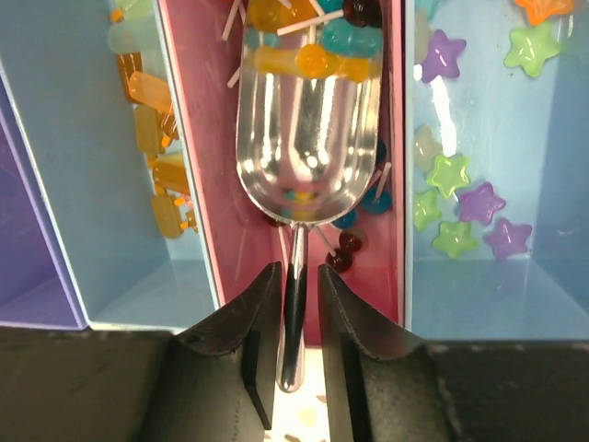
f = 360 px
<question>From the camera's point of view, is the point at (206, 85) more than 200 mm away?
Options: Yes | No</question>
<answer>No</answer>
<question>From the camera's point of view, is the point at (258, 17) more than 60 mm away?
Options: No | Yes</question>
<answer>Yes</answer>
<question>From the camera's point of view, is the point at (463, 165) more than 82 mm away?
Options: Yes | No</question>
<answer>Yes</answer>
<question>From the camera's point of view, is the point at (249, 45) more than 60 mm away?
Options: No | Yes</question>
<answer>Yes</answer>
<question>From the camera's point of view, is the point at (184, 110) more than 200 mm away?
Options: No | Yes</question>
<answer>No</answer>
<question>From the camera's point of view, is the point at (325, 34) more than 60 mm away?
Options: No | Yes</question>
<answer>Yes</answer>
